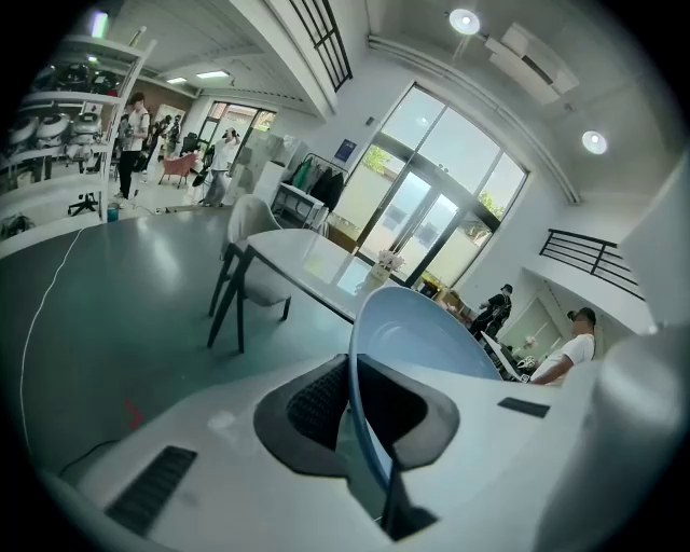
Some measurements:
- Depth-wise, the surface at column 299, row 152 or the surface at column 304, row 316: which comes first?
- the surface at column 304, row 316
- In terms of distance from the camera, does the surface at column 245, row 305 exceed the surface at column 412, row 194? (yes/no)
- no
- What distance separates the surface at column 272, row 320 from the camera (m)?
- roughly 1.14 m
